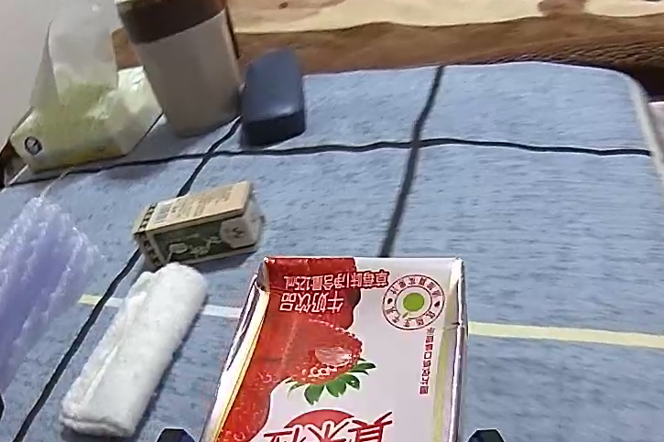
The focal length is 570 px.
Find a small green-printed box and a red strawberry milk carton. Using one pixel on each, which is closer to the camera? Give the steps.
Small green-printed box: at (201, 228), depth ≈ 31.0 cm
Red strawberry milk carton: at (338, 411), depth ≈ 11.1 cm
Comparison: 11.1 < 31.0
Answer: red strawberry milk carton
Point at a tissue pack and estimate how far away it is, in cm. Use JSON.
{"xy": [81, 109], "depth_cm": 45.0}
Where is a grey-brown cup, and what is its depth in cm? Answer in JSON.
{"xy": [187, 54], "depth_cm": 41.6}
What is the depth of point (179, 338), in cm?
27.4
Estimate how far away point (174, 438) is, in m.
0.11
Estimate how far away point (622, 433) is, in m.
0.19
